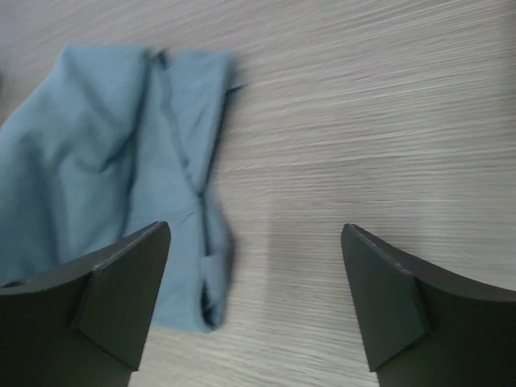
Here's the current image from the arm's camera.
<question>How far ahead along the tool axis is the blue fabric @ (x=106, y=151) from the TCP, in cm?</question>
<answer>13.4</answer>
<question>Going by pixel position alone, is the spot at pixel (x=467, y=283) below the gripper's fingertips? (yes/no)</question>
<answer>Yes</answer>
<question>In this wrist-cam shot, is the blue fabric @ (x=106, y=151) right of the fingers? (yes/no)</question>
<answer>No</answer>
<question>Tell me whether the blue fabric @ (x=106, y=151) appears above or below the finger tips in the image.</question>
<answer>Above</answer>
